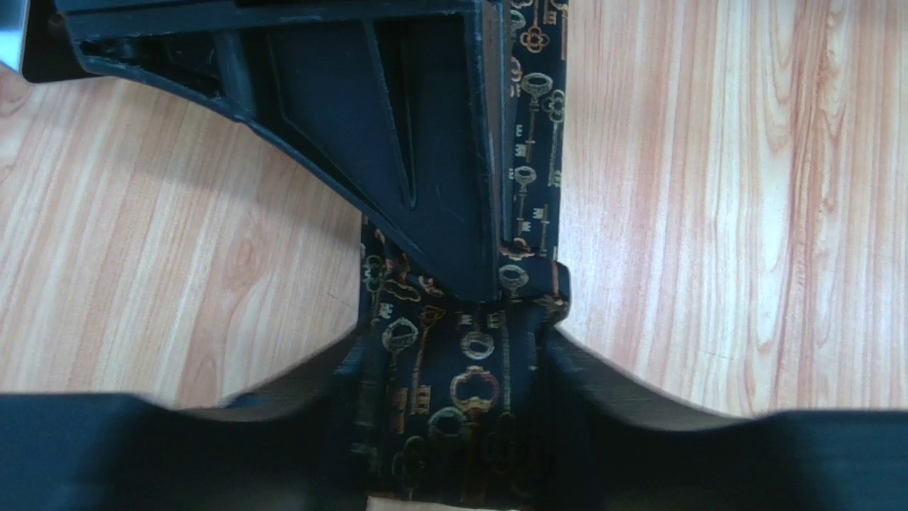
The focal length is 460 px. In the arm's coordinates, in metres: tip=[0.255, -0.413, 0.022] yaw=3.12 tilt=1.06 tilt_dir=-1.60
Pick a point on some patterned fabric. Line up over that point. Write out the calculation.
Patterned fabric: pixel (445, 414)
Where the gripper would land: (458, 318)
Gap right in the picture ≈ -0.003 m
Gap up in the picture ≈ -0.025 m
Picture right, in the arm's axes = (cos(yaw), sin(yaw)) = (cos(3.12), sin(3.12)) = (-1.000, 0.022)
Picture up, in the arm's axes = (-sin(yaw), cos(yaw)) = (-0.022, -1.000)
Move = gap right * picture right + gap up * picture up = -0.003 * (-1.000, 0.022) + (-0.025) * (-0.022, -1.000) = (0.004, 0.025) m
Goal = tip + move = (0.255, -0.413) + (0.004, 0.025) = (0.259, -0.388) m
Length of the move = sqrt(0.004^2 + 0.025^2) = 0.025 m
Lined up to begin with (within 0.02 m)? 0.025 >= 0.02, so no
